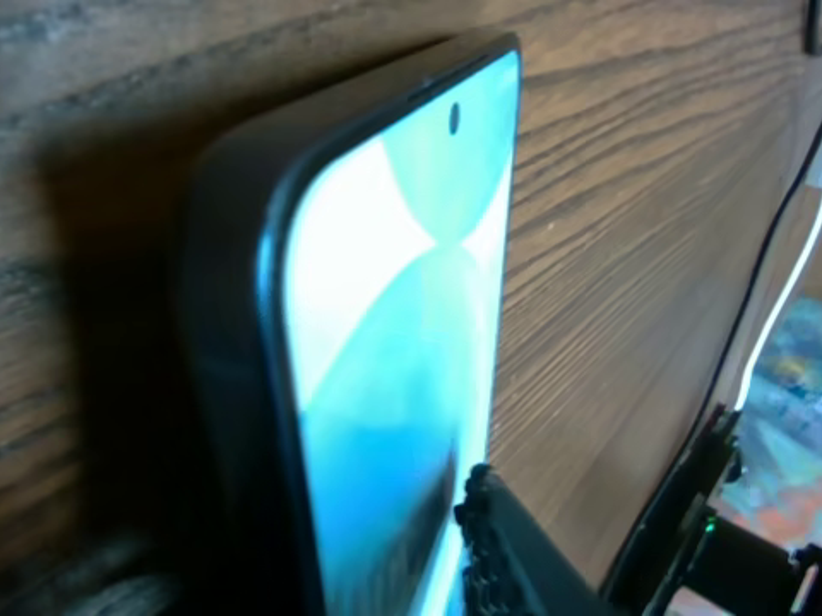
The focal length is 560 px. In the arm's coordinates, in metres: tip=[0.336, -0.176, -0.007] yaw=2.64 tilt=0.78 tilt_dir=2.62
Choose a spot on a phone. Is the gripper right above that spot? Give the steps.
Phone: pixel (341, 281)
Going straight down, the gripper lands at: (362, 505)
Error right in the image ~ -0.015 m
Error up in the image ~ 0.051 m
Image right, in the arm's axes = (cos(yaw), sin(yaw)) = (cos(2.64), sin(2.64)) = (-0.877, 0.481)
Image up, in the arm's axes = (-sin(yaw), cos(yaw)) = (-0.481, -0.877)
Move = error right * image right + error up * image up = -0.015 * (-0.877, 0.481) + 0.051 * (-0.481, -0.877) = (-0.011, -0.052) m
New position = tip + move = (0.336, -0.176) + (-0.011, -0.052) = (0.325, -0.228) m
Distance to move = sqrt((-0.011)**2 + (-0.052)**2) = 0.053 m
Lined up (within 0.02 m)? 0.053 >= 0.02, so no
